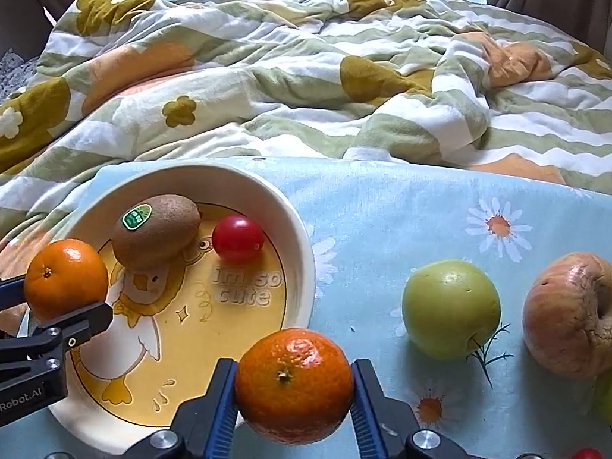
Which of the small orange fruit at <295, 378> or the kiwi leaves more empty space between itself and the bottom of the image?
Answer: The kiwi.
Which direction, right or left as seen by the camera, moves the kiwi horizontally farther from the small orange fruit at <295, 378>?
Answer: Left.
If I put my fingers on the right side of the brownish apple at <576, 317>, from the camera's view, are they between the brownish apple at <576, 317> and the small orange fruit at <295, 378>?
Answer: No.
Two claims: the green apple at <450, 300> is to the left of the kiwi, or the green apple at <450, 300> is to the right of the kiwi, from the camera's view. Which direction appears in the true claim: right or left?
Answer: Right.
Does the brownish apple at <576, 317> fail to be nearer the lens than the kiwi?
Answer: No.
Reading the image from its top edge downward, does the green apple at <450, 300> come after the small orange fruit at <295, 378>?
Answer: No.
